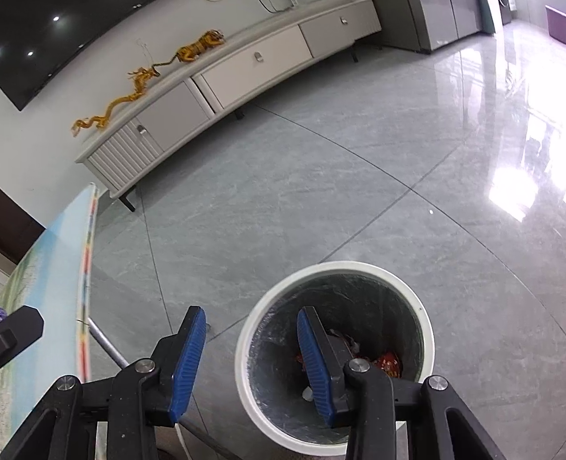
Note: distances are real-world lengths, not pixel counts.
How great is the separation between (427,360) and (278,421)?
19.3cm

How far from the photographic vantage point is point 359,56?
1.418 m

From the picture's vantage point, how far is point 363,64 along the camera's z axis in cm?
133.4

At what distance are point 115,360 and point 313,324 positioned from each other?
37.4 centimetres

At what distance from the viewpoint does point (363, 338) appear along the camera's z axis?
439 millimetres

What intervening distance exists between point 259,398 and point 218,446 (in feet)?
0.686

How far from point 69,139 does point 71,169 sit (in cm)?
18.1

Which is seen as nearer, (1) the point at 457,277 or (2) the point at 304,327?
(2) the point at 304,327

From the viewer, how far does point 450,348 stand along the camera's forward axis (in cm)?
45.4

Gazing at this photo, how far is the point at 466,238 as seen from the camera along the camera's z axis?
1.906 ft

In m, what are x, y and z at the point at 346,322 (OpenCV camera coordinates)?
(0.110, 0.154, 0.436)

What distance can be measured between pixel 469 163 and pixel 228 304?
855 mm

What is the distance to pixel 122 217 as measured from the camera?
124.7cm

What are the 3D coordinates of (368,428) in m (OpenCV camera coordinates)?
(0.023, 0.047, 0.052)

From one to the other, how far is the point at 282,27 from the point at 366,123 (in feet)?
2.147

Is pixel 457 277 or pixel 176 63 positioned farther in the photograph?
pixel 176 63

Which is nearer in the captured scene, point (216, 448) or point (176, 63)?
point (216, 448)

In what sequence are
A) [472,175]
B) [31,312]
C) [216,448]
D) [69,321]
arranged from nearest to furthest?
[31,312], [69,321], [216,448], [472,175]

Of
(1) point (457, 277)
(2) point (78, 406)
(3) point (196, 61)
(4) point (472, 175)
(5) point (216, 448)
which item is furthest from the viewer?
(3) point (196, 61)

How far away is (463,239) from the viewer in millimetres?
584

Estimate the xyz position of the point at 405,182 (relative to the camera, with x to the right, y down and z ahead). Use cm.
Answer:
(36.8, -14.5, 75.4)

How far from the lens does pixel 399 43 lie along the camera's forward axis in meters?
1.296

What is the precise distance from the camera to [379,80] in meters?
1.169
